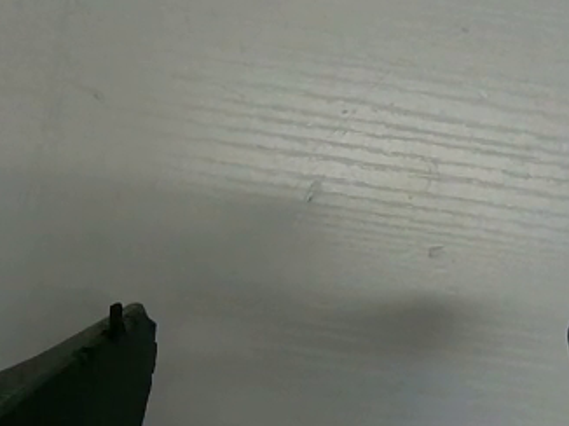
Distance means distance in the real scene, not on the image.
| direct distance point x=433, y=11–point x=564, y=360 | 10.7cm |
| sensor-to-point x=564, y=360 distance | 19.0cm |
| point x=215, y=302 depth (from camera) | 18.9cm |
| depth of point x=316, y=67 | 18.8cm |
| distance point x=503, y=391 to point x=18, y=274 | 13.6cm |
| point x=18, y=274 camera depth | 18.9cm |
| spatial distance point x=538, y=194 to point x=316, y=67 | 7.2cm |
